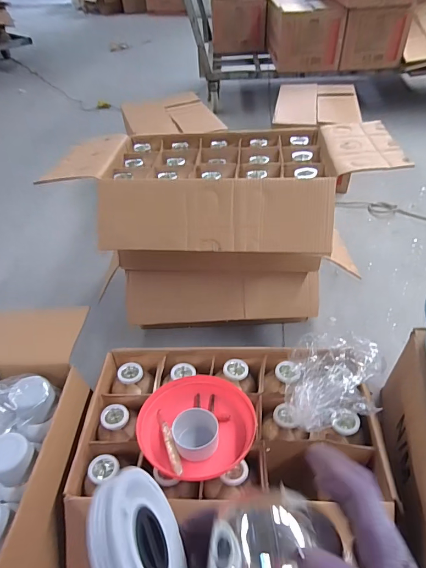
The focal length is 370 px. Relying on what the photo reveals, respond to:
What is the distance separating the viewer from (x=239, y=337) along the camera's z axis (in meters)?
1.276

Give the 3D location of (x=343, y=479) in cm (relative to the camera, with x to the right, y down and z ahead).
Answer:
(10.3, 15.3, 26.7)

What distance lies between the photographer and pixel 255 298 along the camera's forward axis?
1.134 m

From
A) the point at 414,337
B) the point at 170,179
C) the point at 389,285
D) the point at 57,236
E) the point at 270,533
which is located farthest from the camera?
the point at 57,236

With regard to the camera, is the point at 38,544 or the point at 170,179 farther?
the point at 170,179

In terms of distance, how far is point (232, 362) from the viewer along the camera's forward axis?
0.847 metres

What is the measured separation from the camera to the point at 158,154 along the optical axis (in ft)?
3.926

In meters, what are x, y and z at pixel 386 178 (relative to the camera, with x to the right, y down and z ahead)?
(0.859, -0.491, 2.007)

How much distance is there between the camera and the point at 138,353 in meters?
0.931

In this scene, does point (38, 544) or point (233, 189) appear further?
point (233, 189)

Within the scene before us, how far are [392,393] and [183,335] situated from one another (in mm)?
679

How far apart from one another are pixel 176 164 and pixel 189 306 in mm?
394

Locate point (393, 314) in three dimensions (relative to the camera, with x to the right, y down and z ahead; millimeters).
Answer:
(650, 121, 1344)

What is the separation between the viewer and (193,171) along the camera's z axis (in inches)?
42.57

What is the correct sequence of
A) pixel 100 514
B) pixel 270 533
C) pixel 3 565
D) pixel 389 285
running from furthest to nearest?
pixel 389 285 → pixel 3 565 → pixel 270 533 → pixel 100 514

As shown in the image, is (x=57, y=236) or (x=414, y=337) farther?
(x=57, y=236)

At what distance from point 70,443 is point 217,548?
20.37 inches

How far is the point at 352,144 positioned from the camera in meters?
1.070

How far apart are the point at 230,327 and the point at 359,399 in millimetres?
621

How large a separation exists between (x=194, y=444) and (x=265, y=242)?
508 millimetres

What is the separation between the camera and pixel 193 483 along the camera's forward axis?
0.669m

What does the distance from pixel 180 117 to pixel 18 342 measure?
4.597 ft

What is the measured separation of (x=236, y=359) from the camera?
0.859m
